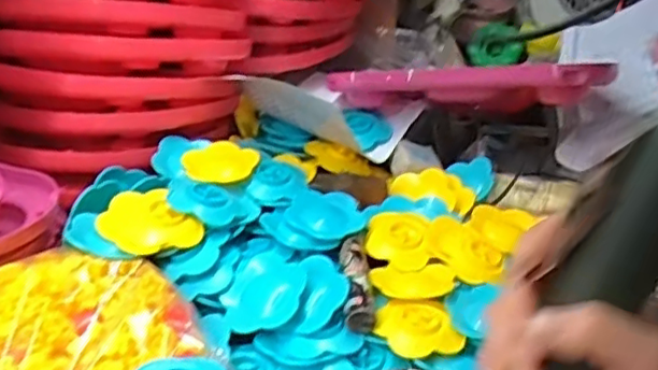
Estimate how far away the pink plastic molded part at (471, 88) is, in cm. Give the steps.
Edge pixels: (327, 86), (617, 75)
True span ~ 32.9 cm
Apparent span = sqrt((617 - 327)**2 + (86 - 75)**2) = 290 px
Focal length ~ 680 px
Distance from the camera = focal length * true span / apparent span = 680 * 32.9 / 290 = 77.1 cm
